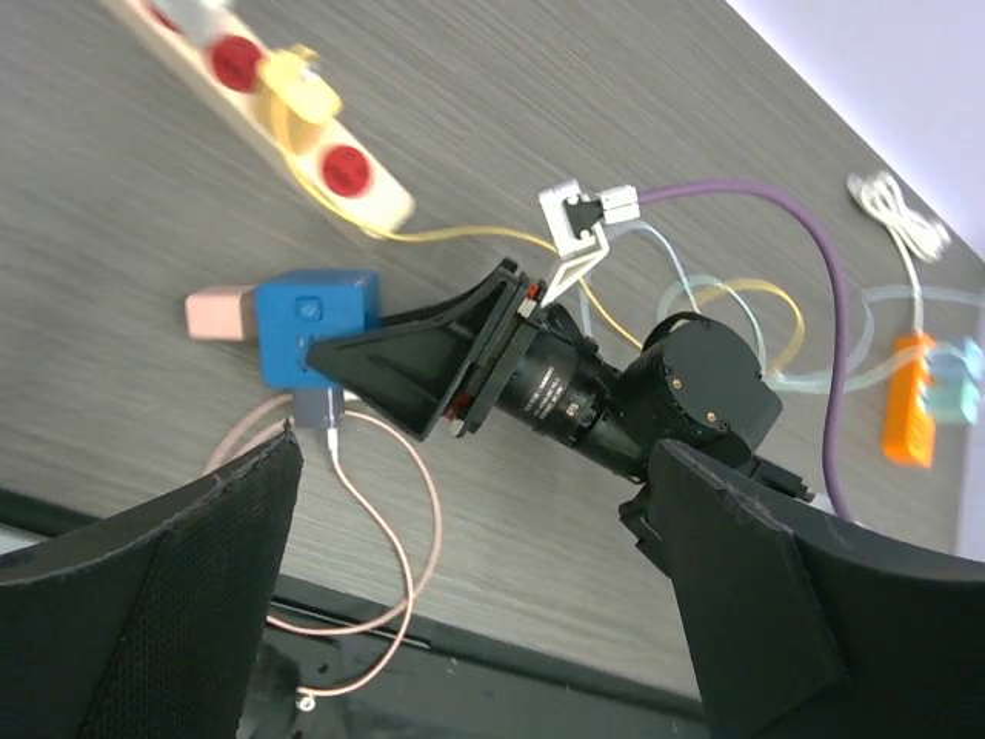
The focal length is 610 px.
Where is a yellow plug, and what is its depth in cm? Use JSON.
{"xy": [288, 85], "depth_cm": 33.8}
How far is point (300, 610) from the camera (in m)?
0.389
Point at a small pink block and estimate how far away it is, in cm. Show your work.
Position in the image: (220, 314)
Endpoints: (220, 287), (220, 341)
Span in pixels = 341 - 287 = 54 px
Physical span ≈ 3.1 cm
Depth = focal length · physical span / span in pixels = 610 · 3.1 / 54 = 35.0 cm
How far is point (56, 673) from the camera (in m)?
0.062
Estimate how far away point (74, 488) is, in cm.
33.6
